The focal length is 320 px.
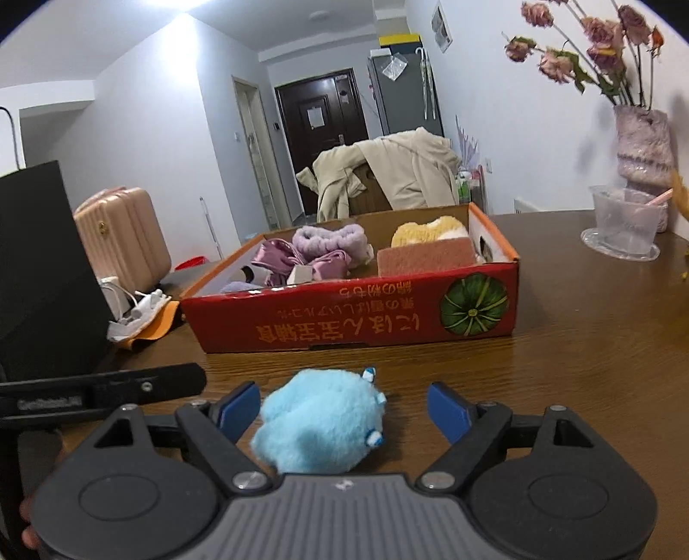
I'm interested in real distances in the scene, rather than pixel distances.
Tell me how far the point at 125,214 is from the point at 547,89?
4.115 feet

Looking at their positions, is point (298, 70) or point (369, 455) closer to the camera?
point (369, 455)

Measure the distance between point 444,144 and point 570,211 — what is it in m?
0.578

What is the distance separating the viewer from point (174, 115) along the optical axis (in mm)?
2188

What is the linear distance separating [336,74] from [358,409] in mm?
4916

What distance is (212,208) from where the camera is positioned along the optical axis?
8.630ft

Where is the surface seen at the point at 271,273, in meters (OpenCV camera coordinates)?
(-0.107, -0.054, 0.449)

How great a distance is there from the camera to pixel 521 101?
3.064 feet

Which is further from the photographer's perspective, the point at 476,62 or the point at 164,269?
the point at 476,62

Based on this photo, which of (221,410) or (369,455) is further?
(369,455)

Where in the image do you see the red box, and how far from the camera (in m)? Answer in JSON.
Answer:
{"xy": [353, 318], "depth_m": 0.273}

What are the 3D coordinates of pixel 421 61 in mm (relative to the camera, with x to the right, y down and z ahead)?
(681, -2262, 2200)

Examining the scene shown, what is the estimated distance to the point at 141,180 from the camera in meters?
2.494

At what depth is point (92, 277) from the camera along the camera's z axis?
1.309 feet

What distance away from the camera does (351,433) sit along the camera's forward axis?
0.563ft

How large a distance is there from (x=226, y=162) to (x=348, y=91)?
2432 millimetres

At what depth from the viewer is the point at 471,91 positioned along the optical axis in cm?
146.5

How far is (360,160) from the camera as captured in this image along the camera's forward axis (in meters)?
1.048
